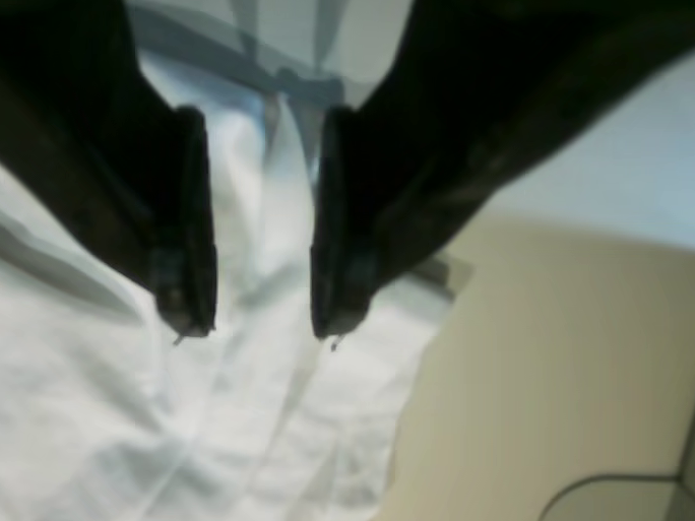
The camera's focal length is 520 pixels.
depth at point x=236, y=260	7 inches.
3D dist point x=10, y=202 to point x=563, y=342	10 inches.
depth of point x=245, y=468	9 inches.
